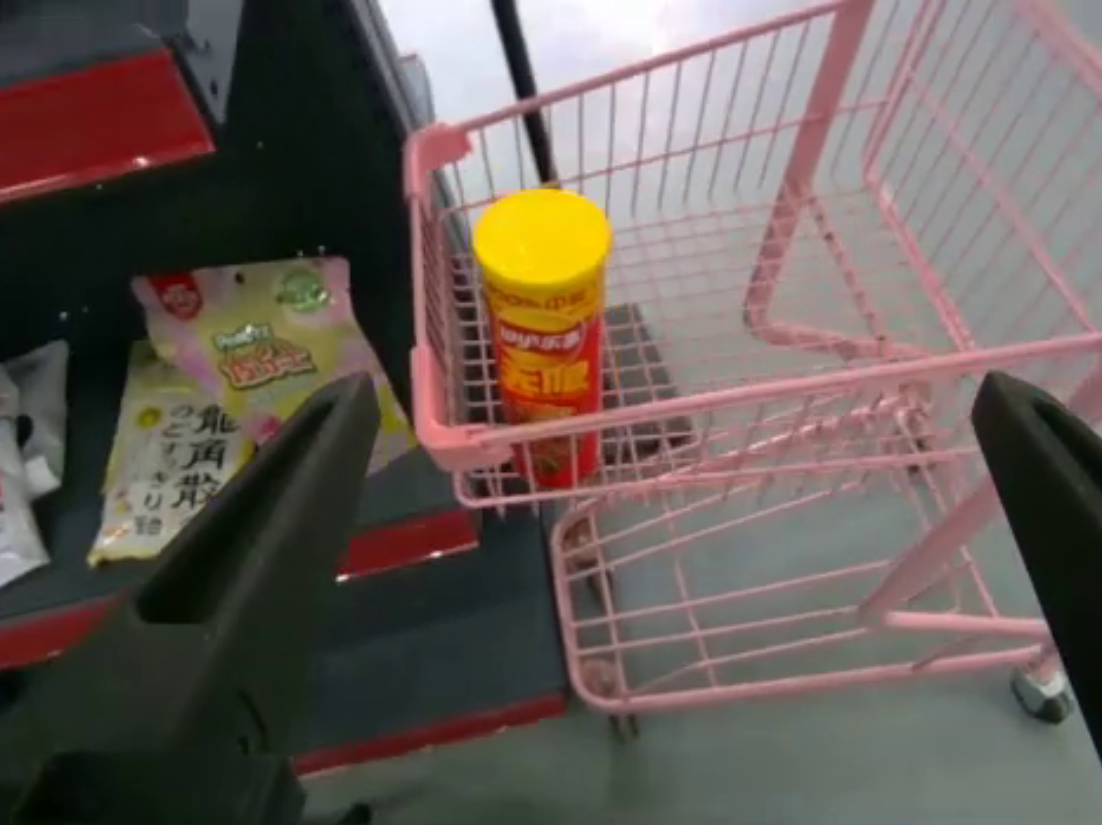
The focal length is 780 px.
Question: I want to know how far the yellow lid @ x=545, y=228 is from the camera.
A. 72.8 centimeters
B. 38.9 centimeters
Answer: B. 38.9 centimeters

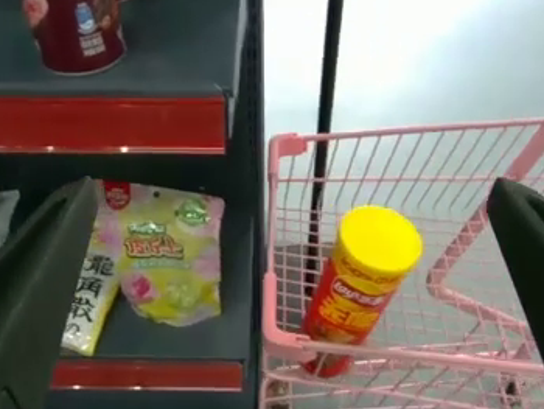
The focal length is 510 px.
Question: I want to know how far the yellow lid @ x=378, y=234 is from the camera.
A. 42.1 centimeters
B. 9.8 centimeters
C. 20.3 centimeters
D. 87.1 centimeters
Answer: A. 42.1 centimeters

